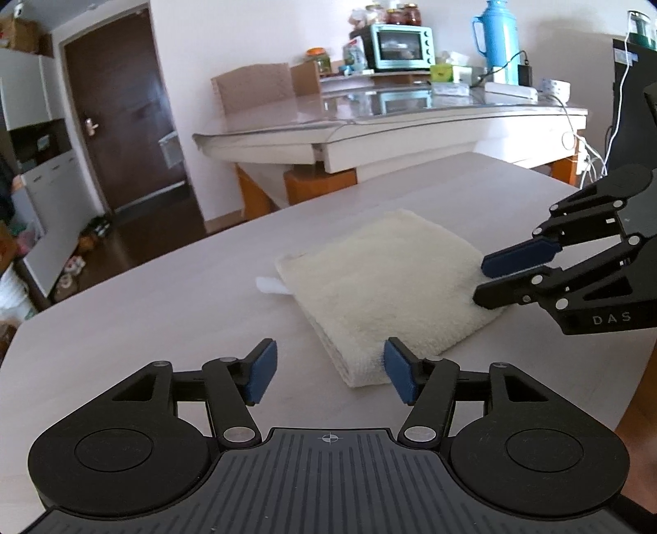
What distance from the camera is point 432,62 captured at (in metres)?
1.553

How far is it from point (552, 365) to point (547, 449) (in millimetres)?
138

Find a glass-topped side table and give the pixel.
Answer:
(390, 123)

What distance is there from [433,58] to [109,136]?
3.122 metres

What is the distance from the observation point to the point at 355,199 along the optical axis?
0.375 meters

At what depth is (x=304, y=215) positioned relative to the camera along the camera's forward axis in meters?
0.362

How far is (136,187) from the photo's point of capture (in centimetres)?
279.3

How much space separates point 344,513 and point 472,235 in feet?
0.918

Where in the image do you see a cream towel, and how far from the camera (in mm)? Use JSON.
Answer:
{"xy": [386, 283], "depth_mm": 221}

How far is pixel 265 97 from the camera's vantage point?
4.763ft

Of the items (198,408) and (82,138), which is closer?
(198,408)

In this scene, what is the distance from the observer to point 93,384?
0.181 meters

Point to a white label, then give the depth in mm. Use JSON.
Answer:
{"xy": [269, 285], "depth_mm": 255}

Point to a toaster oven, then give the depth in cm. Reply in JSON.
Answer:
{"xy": [400, 46], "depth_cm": 146.6}

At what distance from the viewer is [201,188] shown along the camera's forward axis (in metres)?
1.761

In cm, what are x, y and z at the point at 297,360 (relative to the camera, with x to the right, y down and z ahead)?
(-2.0, 5.6, 18.7)

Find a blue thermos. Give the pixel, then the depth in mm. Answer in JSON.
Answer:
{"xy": [490, 39], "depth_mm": 697}

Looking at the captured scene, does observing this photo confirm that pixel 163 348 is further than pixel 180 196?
No

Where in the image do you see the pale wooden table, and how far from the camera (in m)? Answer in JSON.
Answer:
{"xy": [164, 311], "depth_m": 0.247}

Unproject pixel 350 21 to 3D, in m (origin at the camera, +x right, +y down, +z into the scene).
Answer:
(0.138, -1.633, 1.511)

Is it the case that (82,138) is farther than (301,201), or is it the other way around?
(82,138)

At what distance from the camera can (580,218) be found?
0.470 feet

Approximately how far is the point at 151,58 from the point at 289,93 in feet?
6.959
